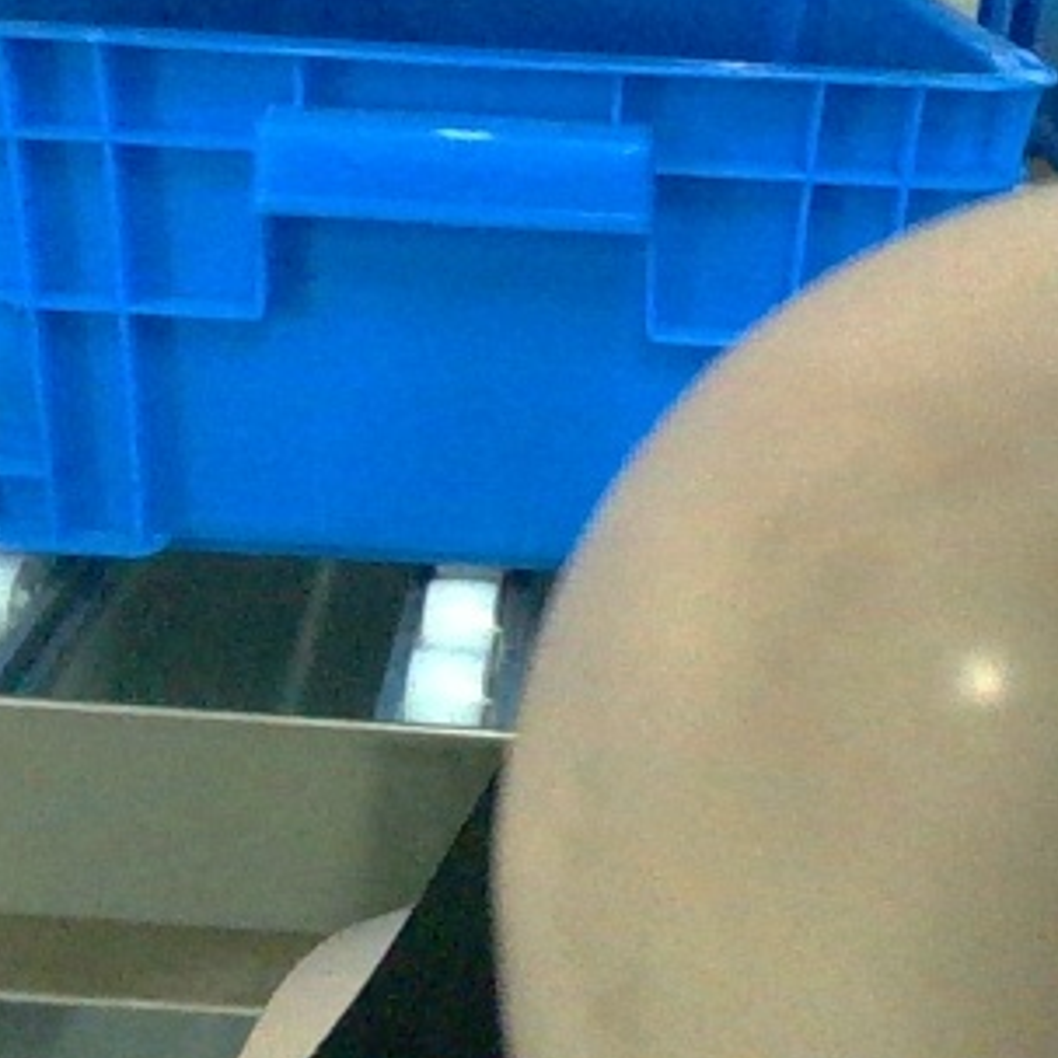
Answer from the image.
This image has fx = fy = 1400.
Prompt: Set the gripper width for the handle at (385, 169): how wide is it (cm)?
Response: About 2.7 centimeters.

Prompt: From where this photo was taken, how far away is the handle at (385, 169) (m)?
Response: About 0.357 meters.

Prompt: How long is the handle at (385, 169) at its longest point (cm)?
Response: About 10.1 centimeters.

